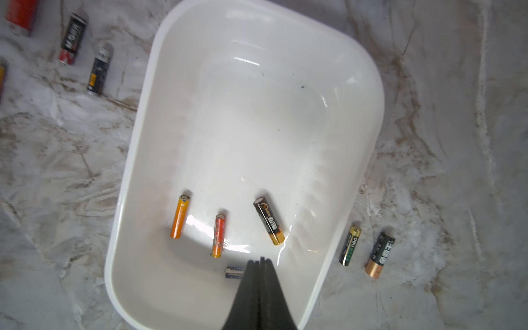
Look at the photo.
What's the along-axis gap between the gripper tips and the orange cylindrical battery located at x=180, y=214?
0.087 metres
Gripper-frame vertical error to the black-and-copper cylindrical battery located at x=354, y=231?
down by 0.068 metres
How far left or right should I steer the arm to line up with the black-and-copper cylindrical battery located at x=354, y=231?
right by 0.105 metres
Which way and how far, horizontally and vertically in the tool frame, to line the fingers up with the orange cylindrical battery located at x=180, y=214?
left by 0.085 metres, down by 0.043 metres
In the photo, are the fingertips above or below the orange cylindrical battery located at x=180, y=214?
below
